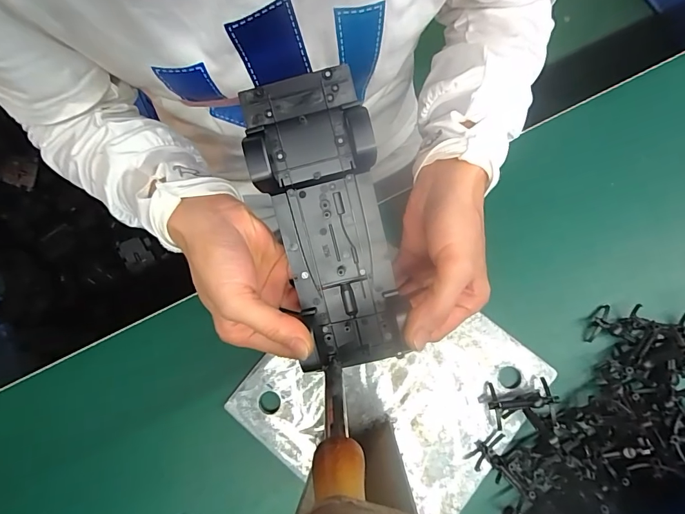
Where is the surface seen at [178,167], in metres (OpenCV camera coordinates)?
(-0.121, -0.066, 0.298)

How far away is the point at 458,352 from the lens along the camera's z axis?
33.6 centimetres

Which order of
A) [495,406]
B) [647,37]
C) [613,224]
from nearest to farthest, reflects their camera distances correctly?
[495,406]
[613,224]
[647,37]

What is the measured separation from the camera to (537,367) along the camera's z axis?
33.0 centimetres

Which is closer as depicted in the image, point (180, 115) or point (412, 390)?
point (412, 390)

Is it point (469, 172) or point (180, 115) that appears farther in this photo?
point (180, 115)

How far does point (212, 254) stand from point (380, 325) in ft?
0.40

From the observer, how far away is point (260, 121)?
253 millimetres

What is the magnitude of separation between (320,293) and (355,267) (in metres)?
0.03

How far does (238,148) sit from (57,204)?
76.0 cm

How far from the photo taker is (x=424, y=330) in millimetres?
250

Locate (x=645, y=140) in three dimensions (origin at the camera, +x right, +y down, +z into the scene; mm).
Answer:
(287, -110, 381)

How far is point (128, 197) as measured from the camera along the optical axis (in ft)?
1.00

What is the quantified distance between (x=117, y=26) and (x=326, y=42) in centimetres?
12.9

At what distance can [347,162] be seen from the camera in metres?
0.26

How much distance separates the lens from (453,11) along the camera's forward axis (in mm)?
366

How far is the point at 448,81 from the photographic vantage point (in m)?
0.33

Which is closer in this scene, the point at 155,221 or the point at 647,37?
the point at 155,221

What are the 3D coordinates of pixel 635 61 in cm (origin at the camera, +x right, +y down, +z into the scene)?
(89.1, -59.3, 122.3)

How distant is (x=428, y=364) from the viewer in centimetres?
33.4

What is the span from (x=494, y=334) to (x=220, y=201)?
9.54 inches

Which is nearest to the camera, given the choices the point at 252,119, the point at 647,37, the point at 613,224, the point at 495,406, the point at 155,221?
the point at 252,119

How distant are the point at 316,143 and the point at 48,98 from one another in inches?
8.17
